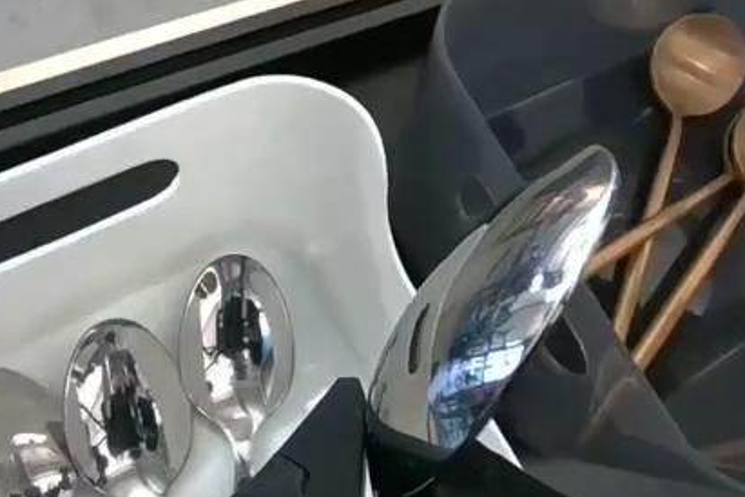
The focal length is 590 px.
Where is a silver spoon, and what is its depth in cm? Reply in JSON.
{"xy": [234, 347], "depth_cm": 15.4}
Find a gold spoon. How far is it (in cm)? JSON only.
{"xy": [698, 66], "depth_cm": 22.7}
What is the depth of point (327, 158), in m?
0.134
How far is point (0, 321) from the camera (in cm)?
13.7
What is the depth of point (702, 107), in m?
0.228
